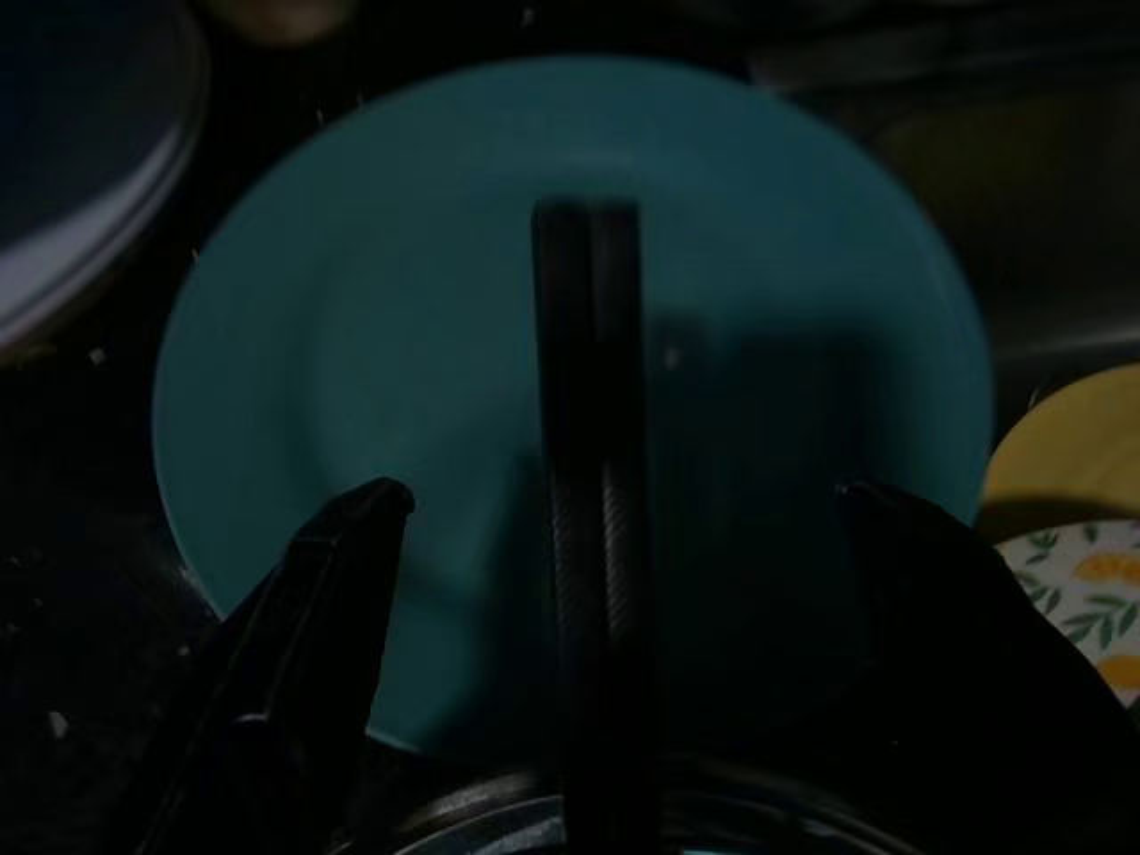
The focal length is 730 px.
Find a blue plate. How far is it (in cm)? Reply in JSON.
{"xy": [428, 321], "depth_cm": 20.8}
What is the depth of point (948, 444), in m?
0.175
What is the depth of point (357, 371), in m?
0.200
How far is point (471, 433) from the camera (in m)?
0.190
